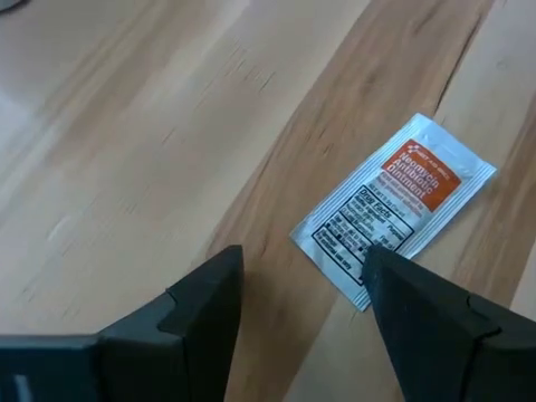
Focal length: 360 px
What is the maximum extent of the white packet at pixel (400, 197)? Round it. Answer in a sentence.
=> I'd say 0.06 meters.
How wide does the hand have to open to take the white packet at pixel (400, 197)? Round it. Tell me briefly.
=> Something like 0.03 meters.
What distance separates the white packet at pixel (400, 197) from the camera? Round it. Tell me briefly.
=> 0.11 meters from the camera.
